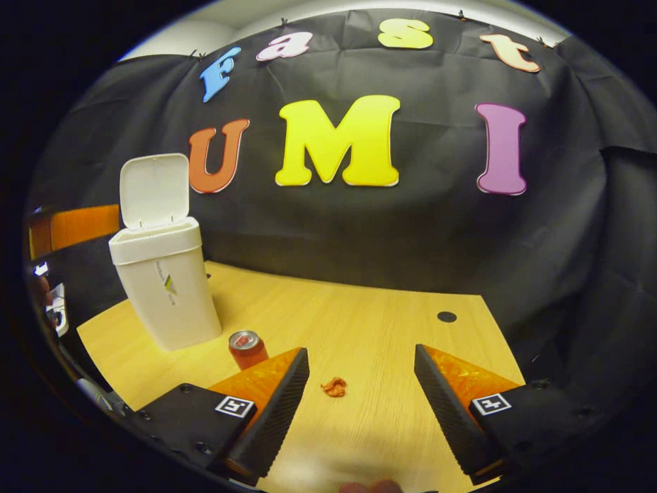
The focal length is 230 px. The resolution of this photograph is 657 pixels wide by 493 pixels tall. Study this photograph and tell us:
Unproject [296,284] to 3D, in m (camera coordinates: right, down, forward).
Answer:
(-0.104, 0.137, 0.713)

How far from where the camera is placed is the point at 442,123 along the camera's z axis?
0.43 metres

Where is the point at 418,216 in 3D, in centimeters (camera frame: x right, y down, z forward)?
(22.8, -8.9, 53.5)

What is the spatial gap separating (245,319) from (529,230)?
800 millimetres

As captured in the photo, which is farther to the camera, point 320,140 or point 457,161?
point 320,140

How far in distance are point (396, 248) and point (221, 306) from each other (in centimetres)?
52.9

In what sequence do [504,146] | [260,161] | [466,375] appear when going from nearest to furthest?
[466,375] < [504,146] < [260,161]

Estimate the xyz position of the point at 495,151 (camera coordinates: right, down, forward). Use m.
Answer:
(0.405, -0.278, 0.398)

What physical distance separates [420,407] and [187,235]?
0.52 meters

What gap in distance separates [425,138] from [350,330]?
21.95 inches

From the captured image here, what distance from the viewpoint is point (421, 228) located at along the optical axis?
1.788 feet

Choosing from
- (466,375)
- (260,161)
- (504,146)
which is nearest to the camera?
(466,375)

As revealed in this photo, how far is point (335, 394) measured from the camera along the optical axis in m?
0.30

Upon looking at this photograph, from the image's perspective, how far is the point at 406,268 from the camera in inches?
23.77

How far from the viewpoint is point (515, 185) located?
405mm

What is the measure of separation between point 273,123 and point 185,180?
31.8 cm

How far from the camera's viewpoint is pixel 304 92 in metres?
0.53

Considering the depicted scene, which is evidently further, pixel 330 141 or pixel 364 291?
pixel 364 291

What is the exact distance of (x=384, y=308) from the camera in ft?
1.85

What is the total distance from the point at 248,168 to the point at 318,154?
0.24 m

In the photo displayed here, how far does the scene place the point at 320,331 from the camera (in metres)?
0.48

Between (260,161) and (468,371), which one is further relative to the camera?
(260,161)

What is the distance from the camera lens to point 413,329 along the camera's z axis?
1.520 ft
